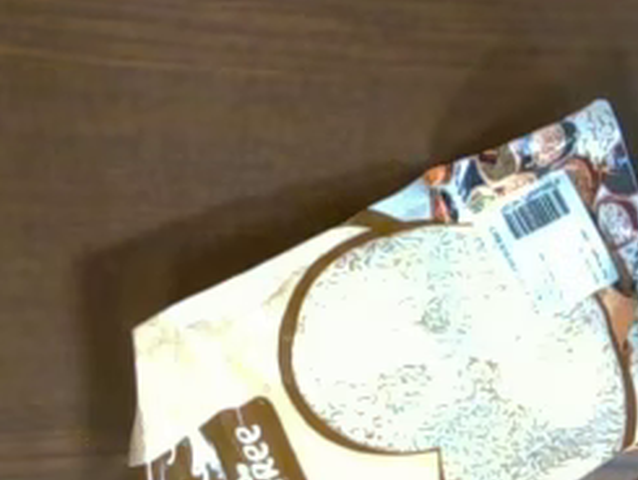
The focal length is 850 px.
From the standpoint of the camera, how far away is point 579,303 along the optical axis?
34.8 cm

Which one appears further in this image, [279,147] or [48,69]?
[279,147]

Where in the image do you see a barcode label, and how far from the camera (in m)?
(550, 225), 0.345 m

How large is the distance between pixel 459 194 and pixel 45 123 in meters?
0.163

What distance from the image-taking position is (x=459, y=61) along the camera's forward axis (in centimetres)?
34.6

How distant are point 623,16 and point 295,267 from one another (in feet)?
0.577

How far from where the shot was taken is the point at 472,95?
13.74 inches

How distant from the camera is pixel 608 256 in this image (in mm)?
348

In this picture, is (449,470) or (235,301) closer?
(235,301)

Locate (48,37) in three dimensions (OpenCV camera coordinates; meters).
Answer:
(-0.101, -0.075, 0.303)

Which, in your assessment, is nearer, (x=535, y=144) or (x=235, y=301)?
(x=235, y=301)

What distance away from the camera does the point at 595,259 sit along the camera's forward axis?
1.139ft

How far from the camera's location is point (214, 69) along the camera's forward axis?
12.63 inches

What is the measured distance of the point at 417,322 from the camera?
1.101 ft

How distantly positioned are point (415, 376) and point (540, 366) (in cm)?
5.2

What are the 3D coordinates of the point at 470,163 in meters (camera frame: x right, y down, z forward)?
(0.058, -0.031, 0.341)

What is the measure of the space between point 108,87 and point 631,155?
0.218m

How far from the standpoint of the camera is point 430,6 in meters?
0.341
